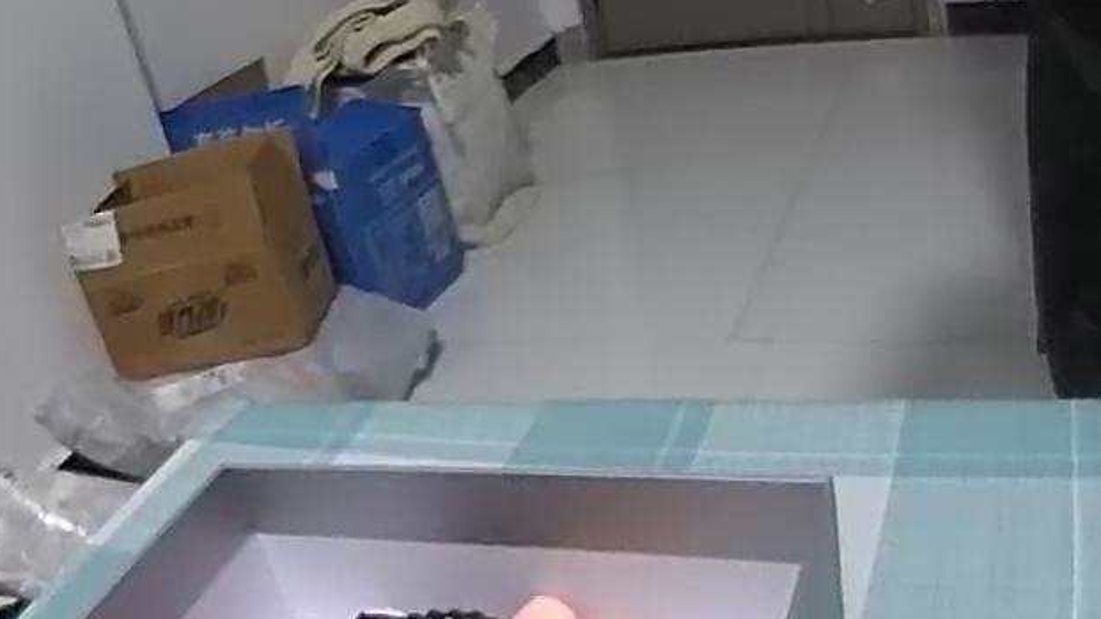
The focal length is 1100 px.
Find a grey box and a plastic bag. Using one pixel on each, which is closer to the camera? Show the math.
Grey box: at (713, 579), depth ~ 27.4 cm
Plastic bag: at (378, 346), depth ~ 130.7 cm
Compare the depths: 27.4 < 130.7
Closer: grey box
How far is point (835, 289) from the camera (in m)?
1.35
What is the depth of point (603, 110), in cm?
220.0
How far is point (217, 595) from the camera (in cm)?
31.7
